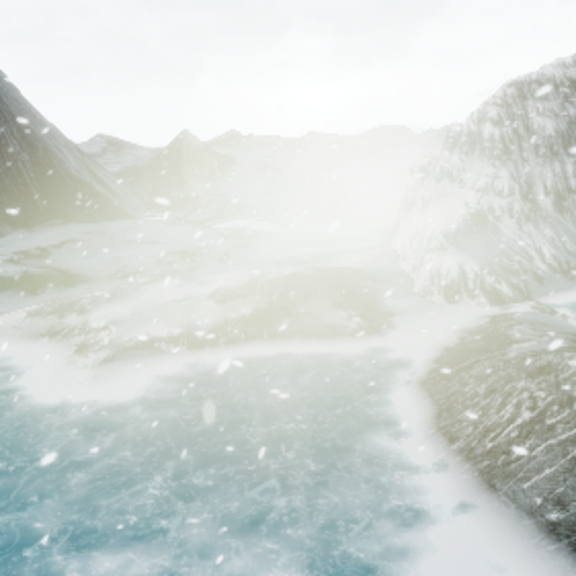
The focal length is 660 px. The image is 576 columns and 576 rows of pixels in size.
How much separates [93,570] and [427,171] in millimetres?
14210

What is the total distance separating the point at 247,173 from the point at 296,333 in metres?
30.4

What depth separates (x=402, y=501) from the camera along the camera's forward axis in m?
7.49

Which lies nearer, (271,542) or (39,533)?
(271,542)

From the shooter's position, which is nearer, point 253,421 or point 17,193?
point 253,421

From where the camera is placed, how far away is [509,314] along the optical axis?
12.3m

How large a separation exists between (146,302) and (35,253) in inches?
333

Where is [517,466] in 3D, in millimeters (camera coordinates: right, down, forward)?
(2338, 1720, 7177)

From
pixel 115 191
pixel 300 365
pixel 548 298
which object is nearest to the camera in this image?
pixel 300 365

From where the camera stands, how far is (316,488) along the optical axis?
7971 millimetres

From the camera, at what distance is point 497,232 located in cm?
1515

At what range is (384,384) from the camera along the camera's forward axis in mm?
10313

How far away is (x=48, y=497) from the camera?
8267 mm

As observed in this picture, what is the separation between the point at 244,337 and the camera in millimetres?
12287

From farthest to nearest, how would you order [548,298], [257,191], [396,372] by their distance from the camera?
[257,191] > [548,298] > [396,372]

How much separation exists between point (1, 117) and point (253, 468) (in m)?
25.0

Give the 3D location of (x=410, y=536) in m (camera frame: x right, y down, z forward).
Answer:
(1.19, 2.29, 6.96)

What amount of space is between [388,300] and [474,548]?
7.40 meters

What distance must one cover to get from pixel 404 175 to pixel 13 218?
894 inches

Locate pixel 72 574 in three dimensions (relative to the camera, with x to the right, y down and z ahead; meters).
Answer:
(-2.03, 2.60, 6.94)

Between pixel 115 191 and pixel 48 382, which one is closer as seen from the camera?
pixel 48 382

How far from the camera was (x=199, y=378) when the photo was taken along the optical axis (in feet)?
36.8

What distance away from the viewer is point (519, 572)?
6.17m
